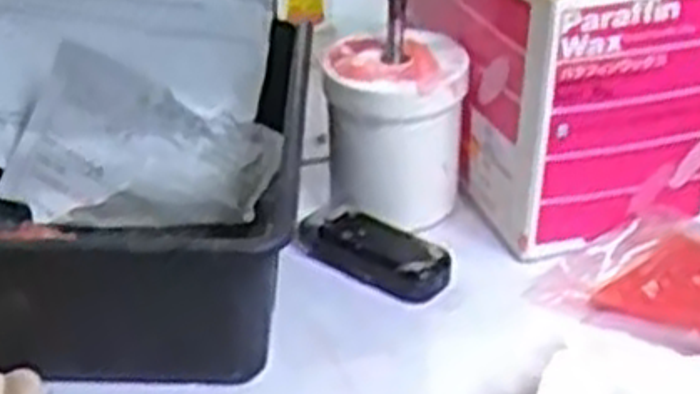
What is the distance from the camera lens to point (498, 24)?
0.485m

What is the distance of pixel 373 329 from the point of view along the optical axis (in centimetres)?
44.7

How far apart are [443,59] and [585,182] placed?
7.1cm

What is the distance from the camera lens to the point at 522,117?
1.455 ft

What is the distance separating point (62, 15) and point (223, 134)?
8.8 centimetres

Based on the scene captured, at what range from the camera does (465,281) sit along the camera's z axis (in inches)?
18.04

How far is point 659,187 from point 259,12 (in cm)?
17.4

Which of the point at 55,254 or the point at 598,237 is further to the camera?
the point at 598,237

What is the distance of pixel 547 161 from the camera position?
1.468 feet

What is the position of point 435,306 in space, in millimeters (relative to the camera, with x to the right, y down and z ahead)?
(31, 41, 451)

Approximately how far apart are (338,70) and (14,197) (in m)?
0.149

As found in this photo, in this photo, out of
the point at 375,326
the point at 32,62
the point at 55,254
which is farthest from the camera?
the point at 32,62

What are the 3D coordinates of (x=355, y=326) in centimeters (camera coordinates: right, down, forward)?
(0.2, 4.8, 44.7)

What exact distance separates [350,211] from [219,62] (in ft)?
0.292

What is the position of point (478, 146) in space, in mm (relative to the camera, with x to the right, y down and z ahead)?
(50, -20, 483)

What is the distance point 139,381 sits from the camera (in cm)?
41.1

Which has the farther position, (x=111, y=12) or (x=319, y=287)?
(x=111, y=12)

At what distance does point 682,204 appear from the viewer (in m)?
0.480

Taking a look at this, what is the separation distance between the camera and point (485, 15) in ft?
1.584

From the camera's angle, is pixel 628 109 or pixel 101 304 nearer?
pixel 101 304

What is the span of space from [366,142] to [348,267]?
0.157ft

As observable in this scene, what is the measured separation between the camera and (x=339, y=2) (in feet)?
2.208

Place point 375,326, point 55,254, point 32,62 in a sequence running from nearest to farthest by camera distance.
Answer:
point 55,254
point 375,326
point 32,62
